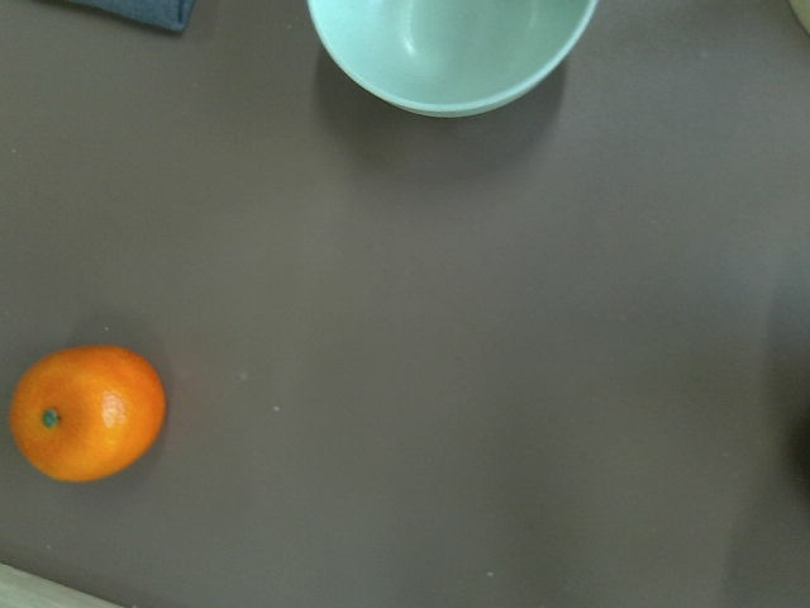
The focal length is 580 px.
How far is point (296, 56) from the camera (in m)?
0.331
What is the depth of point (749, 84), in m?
0.291
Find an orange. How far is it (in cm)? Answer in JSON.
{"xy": [89, 405], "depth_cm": 29.4}
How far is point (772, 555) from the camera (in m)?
0.288
